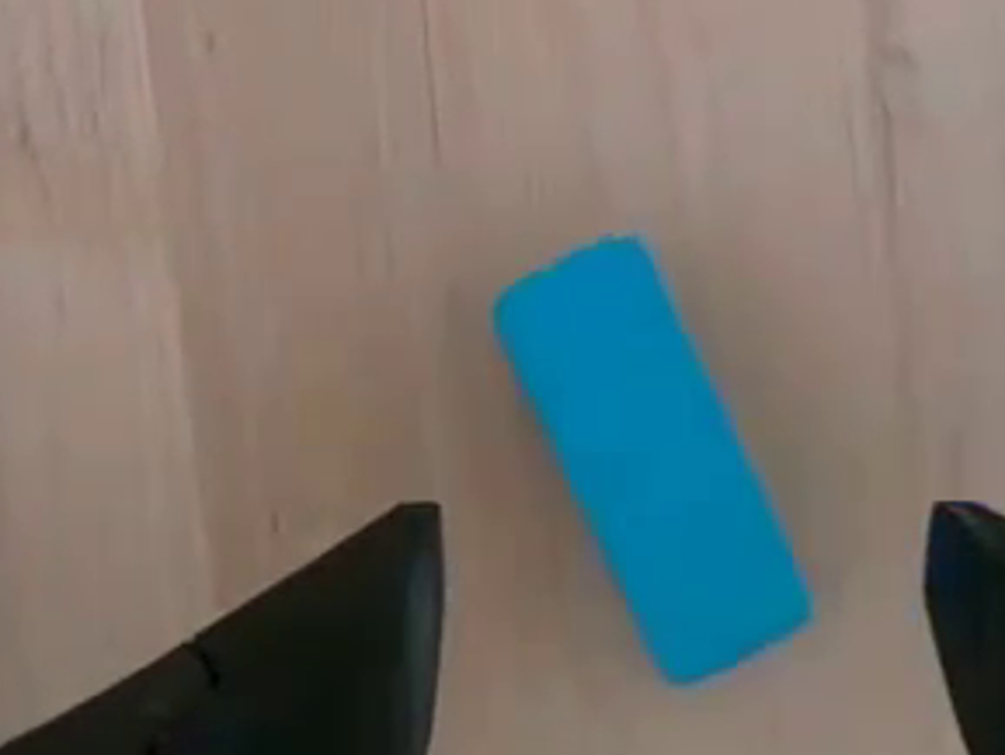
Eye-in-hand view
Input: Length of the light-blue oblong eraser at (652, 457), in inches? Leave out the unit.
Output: 2.2
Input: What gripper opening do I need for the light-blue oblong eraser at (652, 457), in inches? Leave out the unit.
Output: 0.9
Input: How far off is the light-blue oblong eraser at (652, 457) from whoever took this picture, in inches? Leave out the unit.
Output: 5.7
